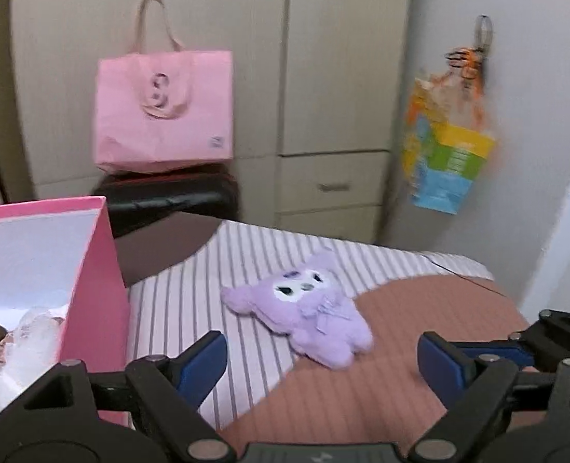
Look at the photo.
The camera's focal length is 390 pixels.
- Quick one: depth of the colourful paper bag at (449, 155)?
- About 68.7 cm.
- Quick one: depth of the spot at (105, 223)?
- About 26.5 cm.
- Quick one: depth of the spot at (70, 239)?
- About 27.6 cm.
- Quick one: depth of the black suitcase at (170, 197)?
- About 81.7 cm.
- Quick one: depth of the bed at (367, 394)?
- About 26.1 cm.
